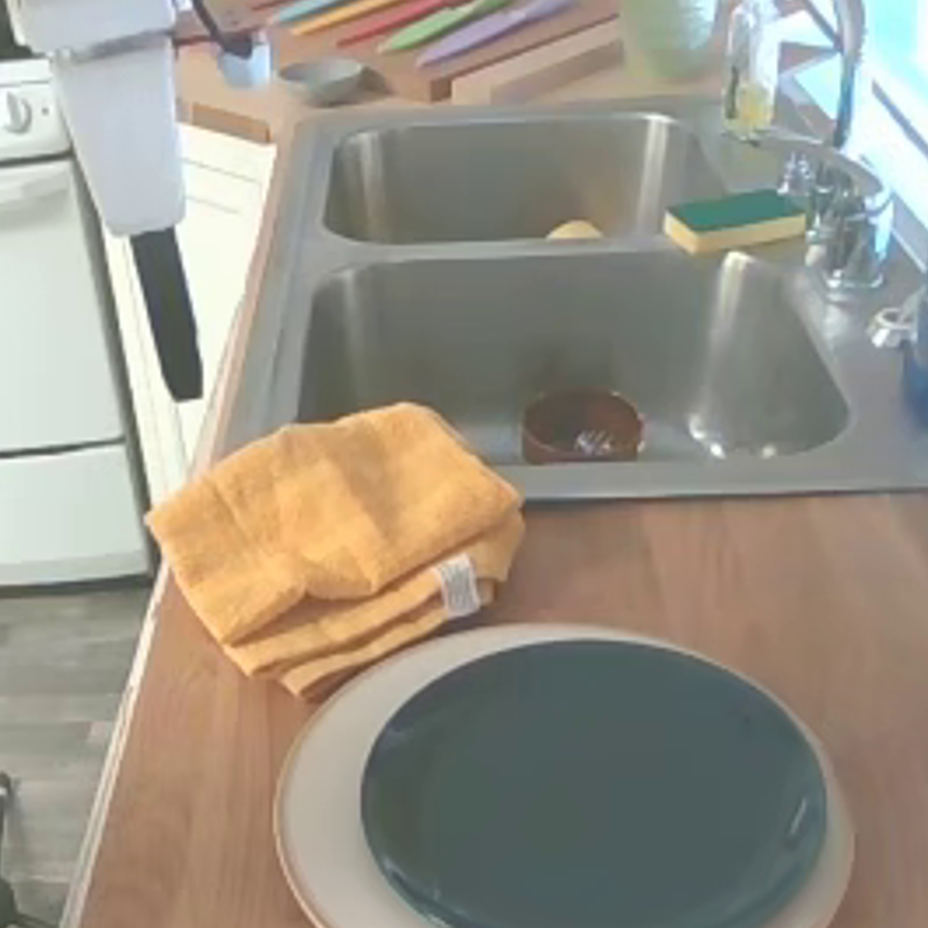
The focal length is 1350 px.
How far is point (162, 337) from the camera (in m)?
0.66
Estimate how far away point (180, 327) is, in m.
0.66
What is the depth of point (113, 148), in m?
0.58
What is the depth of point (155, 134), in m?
0.58
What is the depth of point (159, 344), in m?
0.66
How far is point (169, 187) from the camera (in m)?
0.58
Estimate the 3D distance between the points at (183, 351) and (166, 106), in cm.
13.3
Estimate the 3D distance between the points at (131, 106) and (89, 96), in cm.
1.8
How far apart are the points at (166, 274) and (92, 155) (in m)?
0.08
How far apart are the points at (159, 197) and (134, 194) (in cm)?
1.1
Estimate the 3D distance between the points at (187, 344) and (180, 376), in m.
0.02
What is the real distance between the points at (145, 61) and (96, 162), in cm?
4.7
